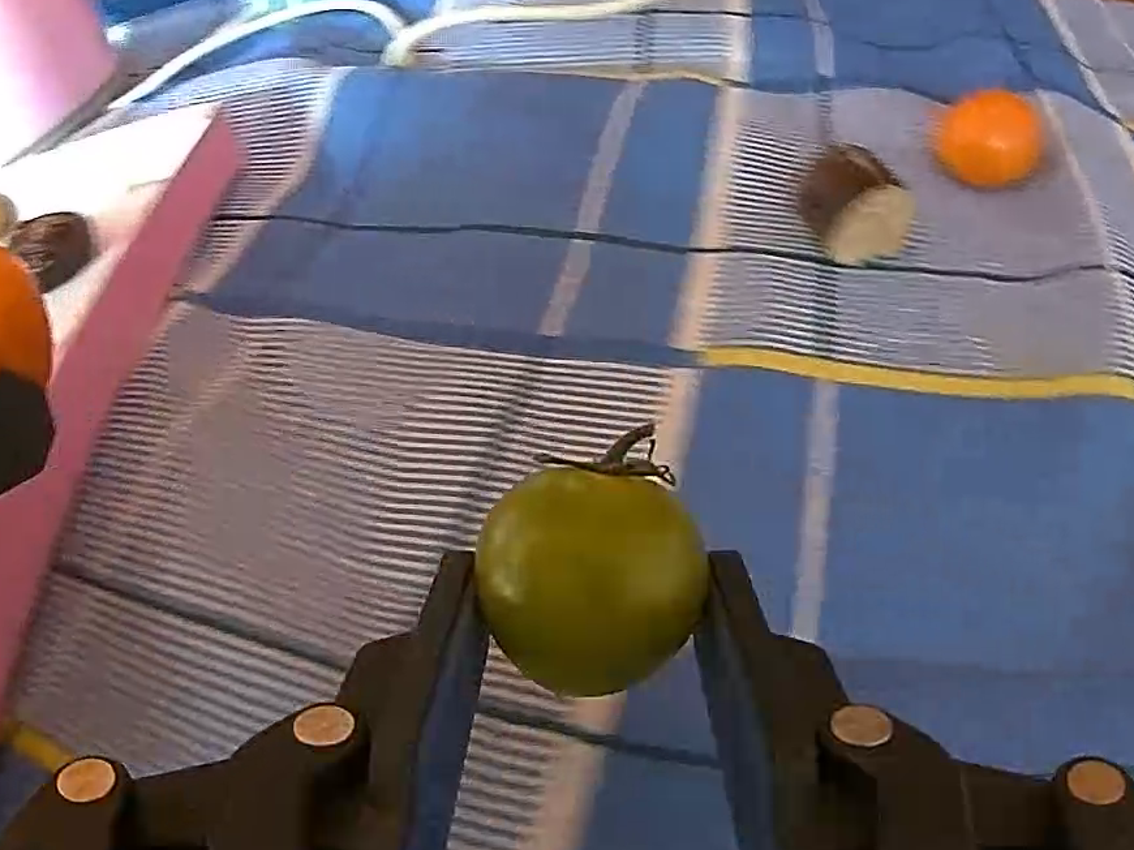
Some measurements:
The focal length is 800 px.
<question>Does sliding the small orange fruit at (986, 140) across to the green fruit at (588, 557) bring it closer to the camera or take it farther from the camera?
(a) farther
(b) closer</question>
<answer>(b) closer</answer>
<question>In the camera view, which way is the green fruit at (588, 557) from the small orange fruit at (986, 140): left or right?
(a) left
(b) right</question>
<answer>(a) left</answer>
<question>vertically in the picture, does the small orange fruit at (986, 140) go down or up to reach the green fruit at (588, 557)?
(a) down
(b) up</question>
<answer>(a) down</answer>
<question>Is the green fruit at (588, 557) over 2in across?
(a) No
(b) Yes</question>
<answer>(a) No</answer>
